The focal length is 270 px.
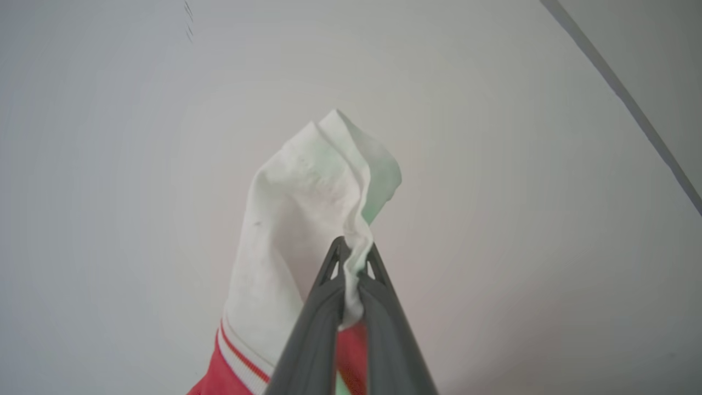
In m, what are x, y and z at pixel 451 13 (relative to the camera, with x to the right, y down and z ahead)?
(0.108, -0.194, 0.283)

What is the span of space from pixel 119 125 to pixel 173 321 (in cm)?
31.3

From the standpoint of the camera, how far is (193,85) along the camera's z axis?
373 millimetres

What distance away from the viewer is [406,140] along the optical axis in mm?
304

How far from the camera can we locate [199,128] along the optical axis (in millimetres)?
375

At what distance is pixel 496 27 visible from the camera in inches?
10.60

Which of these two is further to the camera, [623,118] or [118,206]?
[118,206]

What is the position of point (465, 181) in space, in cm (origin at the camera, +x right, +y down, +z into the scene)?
(12.5, -1.6, 29.2)

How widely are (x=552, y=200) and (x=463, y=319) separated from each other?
0.554 feet

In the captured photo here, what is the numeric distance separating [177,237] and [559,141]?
492mm

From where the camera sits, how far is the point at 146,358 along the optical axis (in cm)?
42.0

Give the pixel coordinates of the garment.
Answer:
(290,219)

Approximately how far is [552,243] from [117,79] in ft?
2.05

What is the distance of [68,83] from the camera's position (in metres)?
0.42

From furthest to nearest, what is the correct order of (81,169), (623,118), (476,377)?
(81,169) → (476,377) → (623,118)

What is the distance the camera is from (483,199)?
0.953 ft

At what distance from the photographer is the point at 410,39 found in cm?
29.6

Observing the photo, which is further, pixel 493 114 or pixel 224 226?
pixel 224 226
